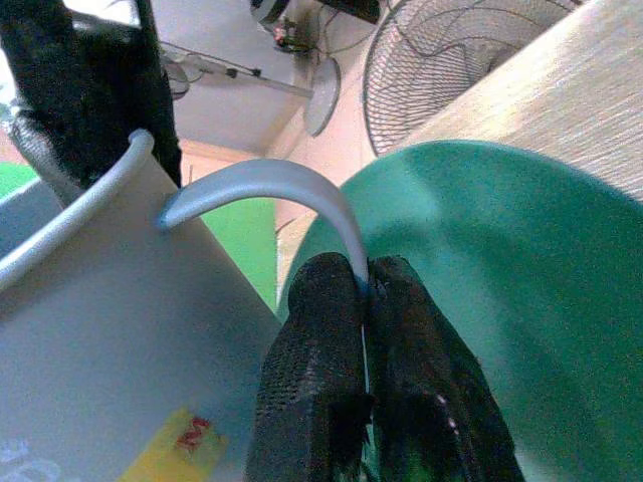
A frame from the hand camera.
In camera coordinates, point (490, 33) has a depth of 613 mm.
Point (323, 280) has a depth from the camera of 77 mm.
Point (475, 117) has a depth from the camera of 147 mm.
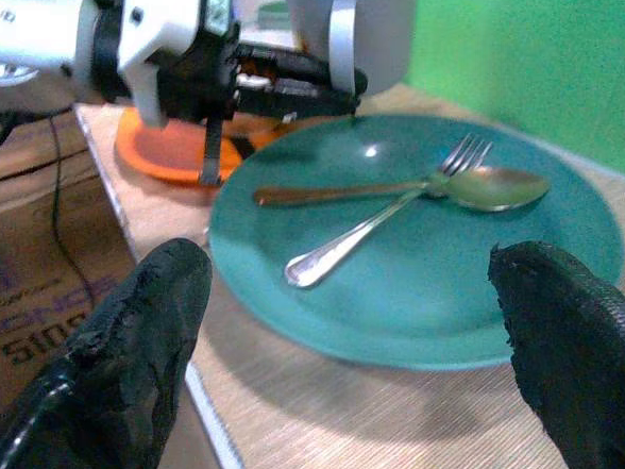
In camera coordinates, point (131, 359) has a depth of 65 mm.
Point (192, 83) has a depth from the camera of 201 mm.
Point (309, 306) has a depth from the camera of 215 mm.
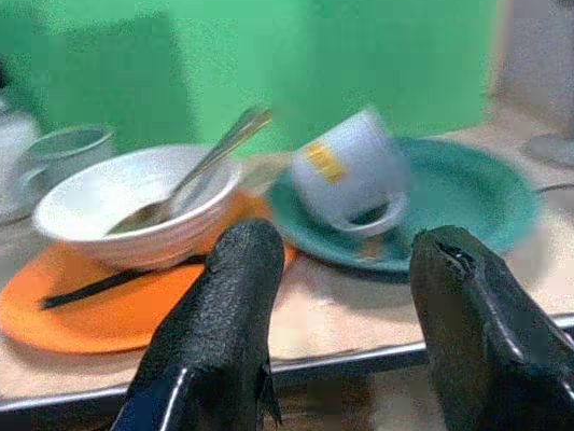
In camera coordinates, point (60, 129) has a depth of 521 mm.
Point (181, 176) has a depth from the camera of 408 mm.
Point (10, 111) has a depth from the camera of 461 mm.
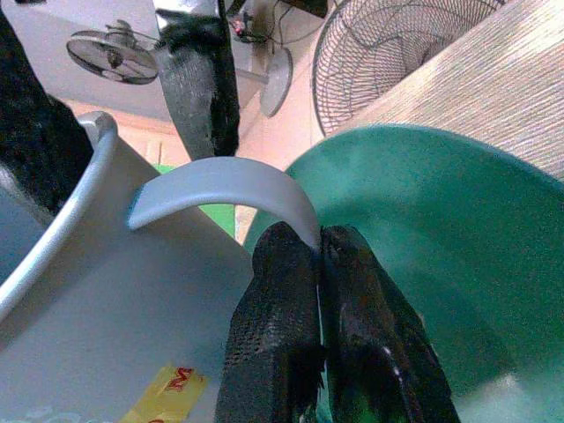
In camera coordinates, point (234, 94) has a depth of 100 mm.
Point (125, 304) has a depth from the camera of 74 mm.
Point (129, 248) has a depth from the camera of 73 mm.
